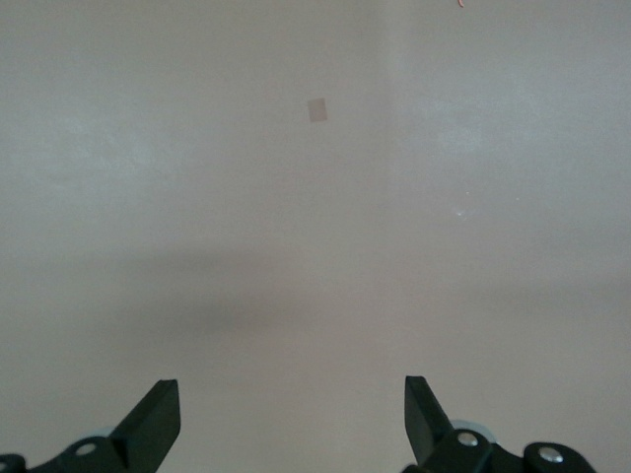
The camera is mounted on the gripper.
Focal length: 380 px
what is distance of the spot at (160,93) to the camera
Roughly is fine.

53 centimetres

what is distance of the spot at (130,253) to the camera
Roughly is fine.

57 centimetres

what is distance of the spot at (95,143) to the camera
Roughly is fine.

54 centimetres

